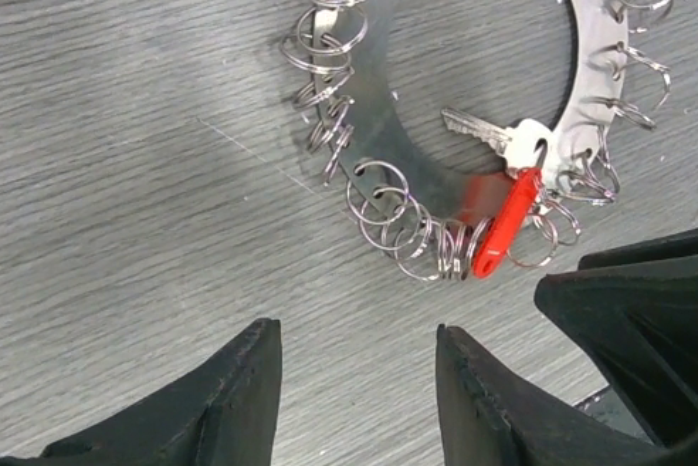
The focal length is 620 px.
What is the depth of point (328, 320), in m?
0.23
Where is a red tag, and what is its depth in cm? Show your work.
Position in the image: (502, 220)
Opposite edges: (477, 276), (536, 168)
Apparent size = sqrt((536 - 477)^2 + (276 - 168)^2) = 123 px
Actual size ≈ 5.0 cm
Distance = focal length * actual size / apparent size = 620 * 5.0 / 123 = 25.2 cm
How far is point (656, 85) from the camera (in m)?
0.27
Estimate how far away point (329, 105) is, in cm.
20.8
